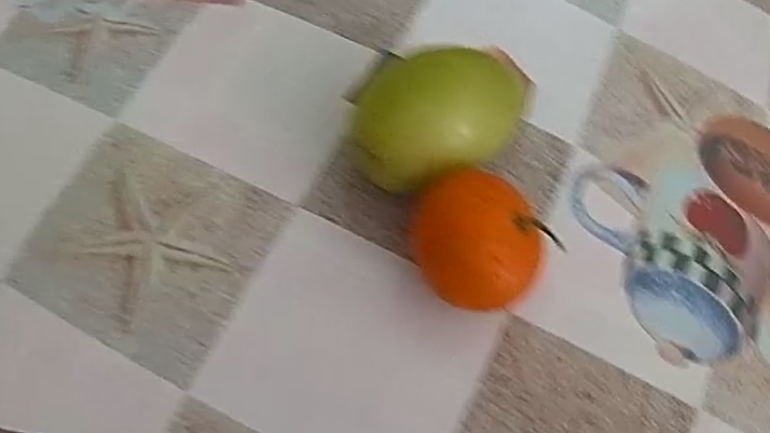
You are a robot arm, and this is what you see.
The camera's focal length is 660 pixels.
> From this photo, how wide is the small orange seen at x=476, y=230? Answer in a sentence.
To fit around the small orange seen at x=476, y=230, the fingers should spread 3.1 cm.
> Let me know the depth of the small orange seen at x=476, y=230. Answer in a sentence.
The camera is separated from the small orange seen at x=476, y=230 by 15.3 cm.
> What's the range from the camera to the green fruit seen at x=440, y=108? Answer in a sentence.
The estimated depth of the green fruit seen at x=440, y=108 from the camera is 15.9 cm.
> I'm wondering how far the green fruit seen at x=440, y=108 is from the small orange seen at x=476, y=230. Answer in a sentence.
The distance separating the small orange seen at x=476, y=230 and the green fruit seen at x=440, y=108 is roughly 3.2 cm.
